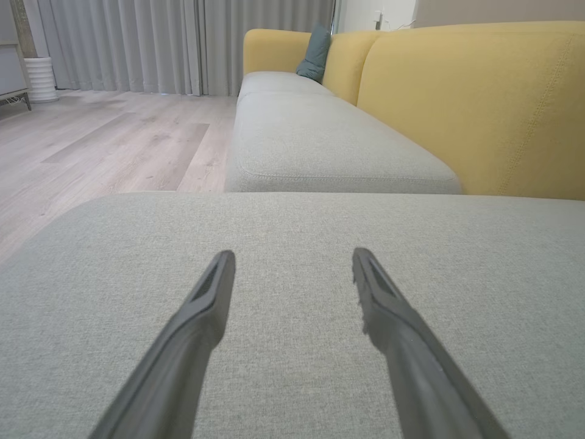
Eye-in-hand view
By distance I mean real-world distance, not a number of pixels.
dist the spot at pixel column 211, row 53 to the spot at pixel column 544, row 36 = 3401 millimeters
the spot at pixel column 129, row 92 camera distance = 3326 millimeters
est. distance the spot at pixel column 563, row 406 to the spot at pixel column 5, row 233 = 1345 millimeters
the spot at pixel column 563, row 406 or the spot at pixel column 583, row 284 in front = the spot at pixel column 563, row 406
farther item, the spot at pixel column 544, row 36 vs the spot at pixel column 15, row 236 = the spot at pixel column 15, row 236
